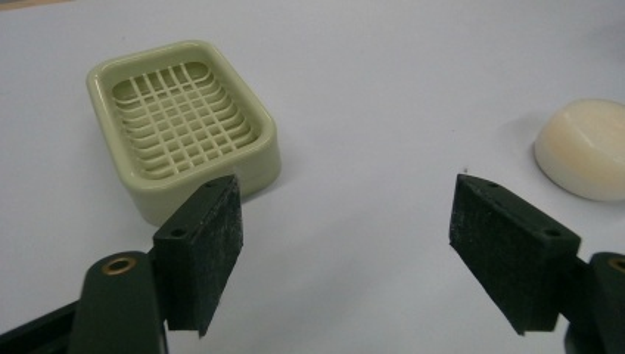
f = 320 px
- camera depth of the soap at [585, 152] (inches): 7
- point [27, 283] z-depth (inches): 6
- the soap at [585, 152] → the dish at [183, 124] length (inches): 9
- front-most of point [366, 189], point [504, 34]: point [366, 189]
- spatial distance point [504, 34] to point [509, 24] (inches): 1
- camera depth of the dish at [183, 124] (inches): 8
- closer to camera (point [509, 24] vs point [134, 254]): point [134, 254]
